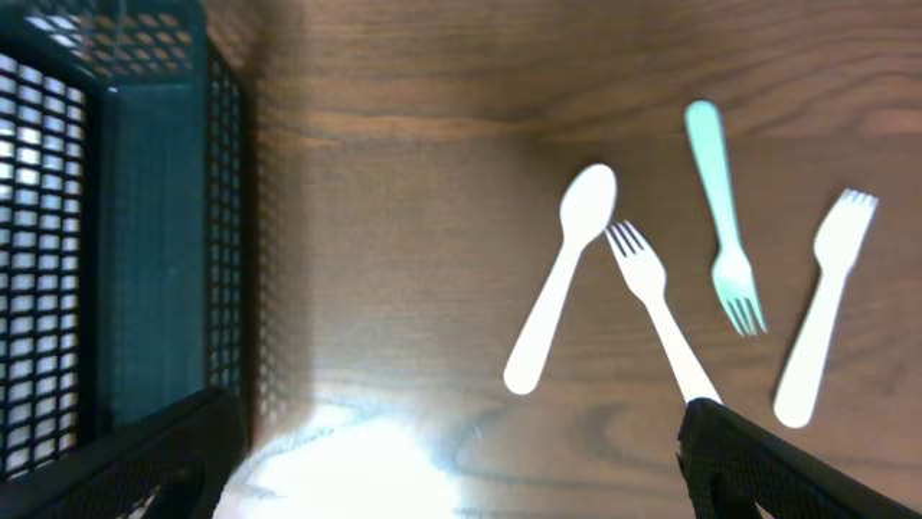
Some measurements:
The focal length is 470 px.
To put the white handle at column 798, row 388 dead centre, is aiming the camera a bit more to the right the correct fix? yes
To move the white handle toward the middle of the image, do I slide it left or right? left
